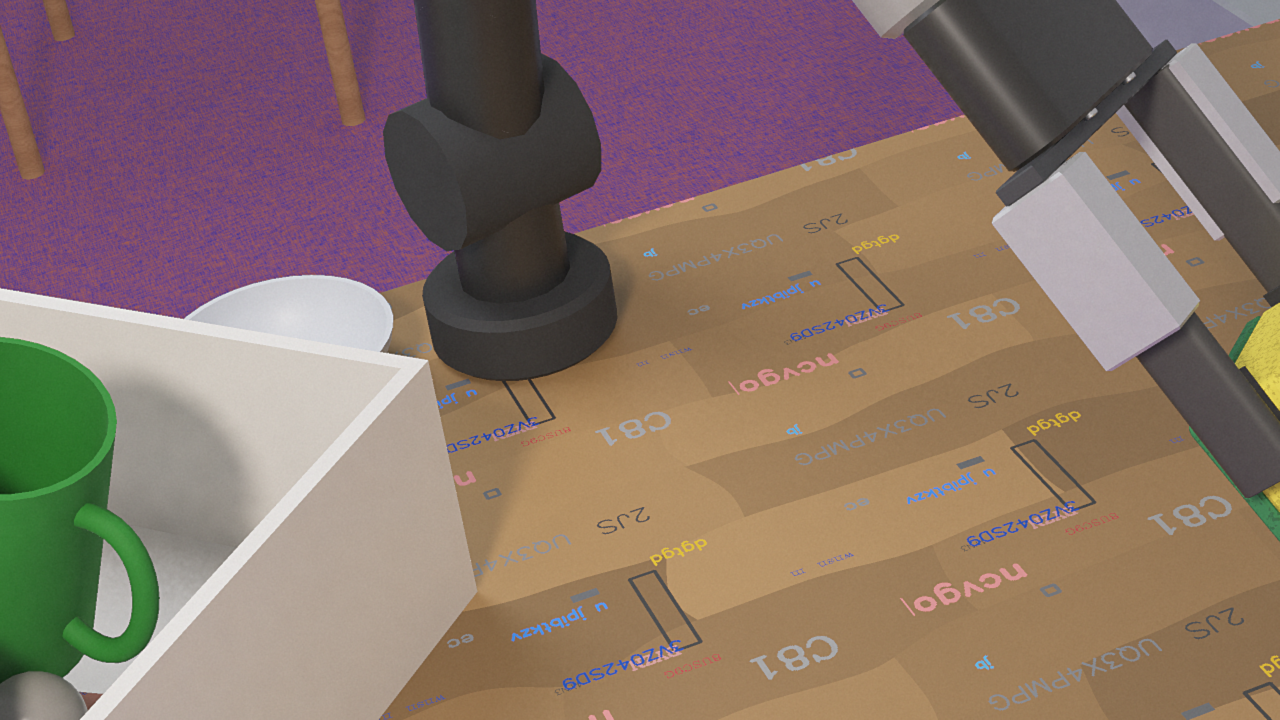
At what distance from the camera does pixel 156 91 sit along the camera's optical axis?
112.73 inches

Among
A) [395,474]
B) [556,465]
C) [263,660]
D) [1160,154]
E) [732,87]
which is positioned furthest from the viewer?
[732,87]

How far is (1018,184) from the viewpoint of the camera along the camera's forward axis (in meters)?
0.66

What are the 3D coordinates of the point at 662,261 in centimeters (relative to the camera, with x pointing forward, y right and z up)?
(120.2, 1.2, 5.1)

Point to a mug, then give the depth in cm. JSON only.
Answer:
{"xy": [60, 517], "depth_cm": 83.5}

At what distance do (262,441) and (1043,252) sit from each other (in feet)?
1.41

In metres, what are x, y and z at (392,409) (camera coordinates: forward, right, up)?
(0.910, -0.097, -0.019)

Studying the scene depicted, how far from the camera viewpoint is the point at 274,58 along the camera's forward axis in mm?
2899

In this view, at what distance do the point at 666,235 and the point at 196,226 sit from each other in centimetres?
143.3

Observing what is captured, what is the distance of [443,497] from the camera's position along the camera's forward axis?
3.140 feet

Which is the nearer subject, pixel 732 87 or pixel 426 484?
pixel 426 484

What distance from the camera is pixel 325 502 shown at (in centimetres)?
87.6

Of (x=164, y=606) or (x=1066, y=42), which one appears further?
(x=164, y=606)

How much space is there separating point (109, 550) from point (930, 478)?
370mm

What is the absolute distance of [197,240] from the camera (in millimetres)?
2536

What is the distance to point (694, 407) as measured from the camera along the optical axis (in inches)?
42.88

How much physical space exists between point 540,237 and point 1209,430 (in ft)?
1.60

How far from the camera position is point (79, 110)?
9.338 feet
